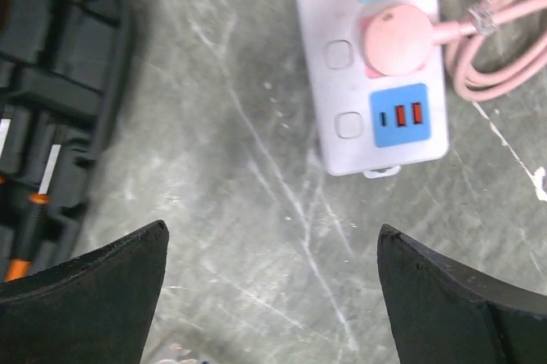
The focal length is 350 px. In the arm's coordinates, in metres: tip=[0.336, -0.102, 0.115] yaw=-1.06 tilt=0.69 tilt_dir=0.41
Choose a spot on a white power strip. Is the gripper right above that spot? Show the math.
White power strip: pixel (380, 113)
Where the gripper would land: (265, 183)
Offset right in the image ≈ 0.068 m
Offset up in the image ≈ 0.050 m
Image right, in the arm's axes = (cos(yaw), sin(yaw)) = (cos(-1.06), sin(-1.06)) = (0.489, -0.872)
Image up, in the arm's axes = (-sin(yaw), cos(yaw)) = (0.872, 0.489)
Move = offset right × image right + offset up × image up = 0.068 × (0.489, -0.872) + 0.050 × (0.872, 0.489) = (0.077, -0.035) m
New position = tip + move = (0.336, -0.102) + (0.077, -0.035) = (0.413, -0.137) m
Distance to move = √(0.077² + (-0.035)²) = 0.085 m
Lined up (within 0.02 m)? 0.085 ≥ 0.02, so no
